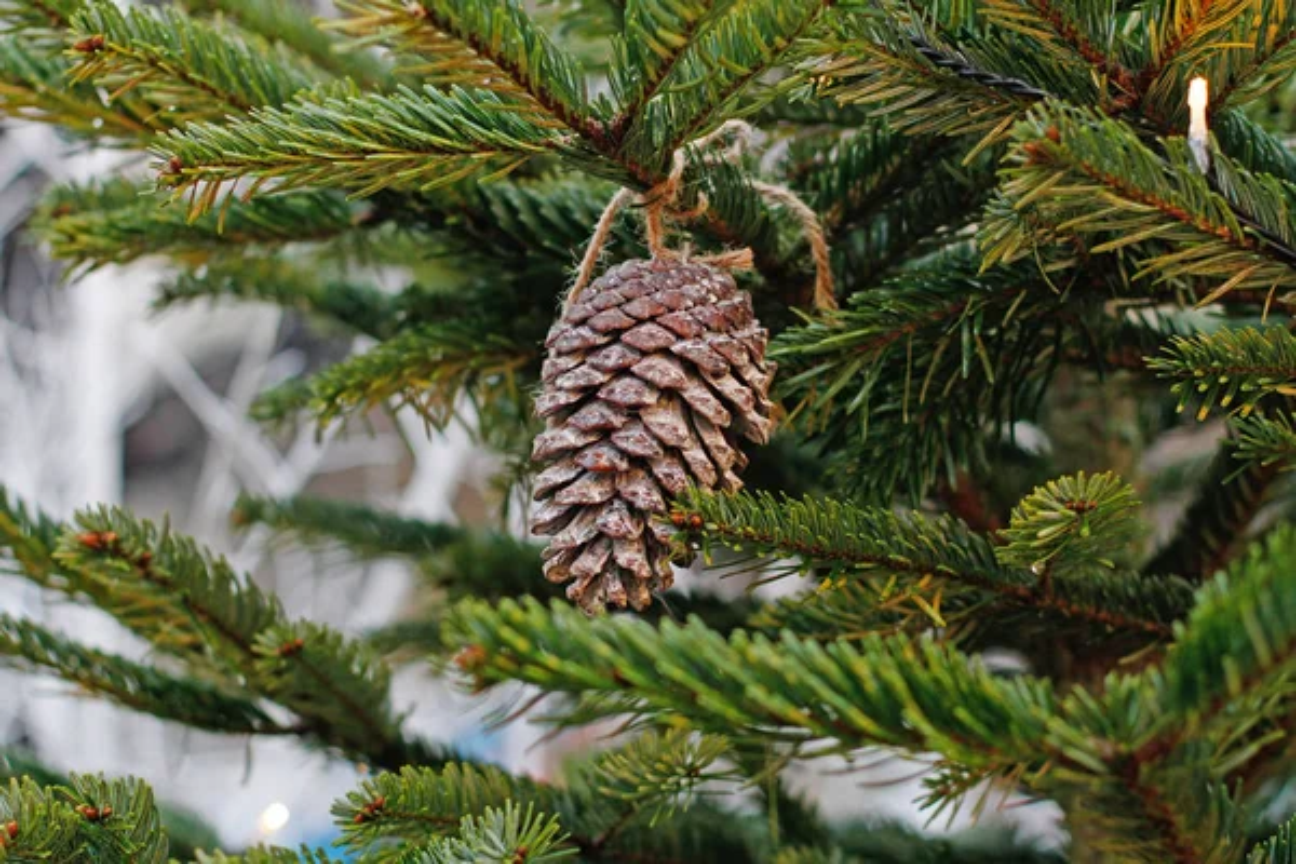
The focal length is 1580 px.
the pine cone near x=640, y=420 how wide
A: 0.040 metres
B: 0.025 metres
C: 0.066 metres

C

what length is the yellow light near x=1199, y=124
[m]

0.026 metres

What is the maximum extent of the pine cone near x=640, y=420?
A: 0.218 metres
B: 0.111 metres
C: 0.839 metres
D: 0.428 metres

B

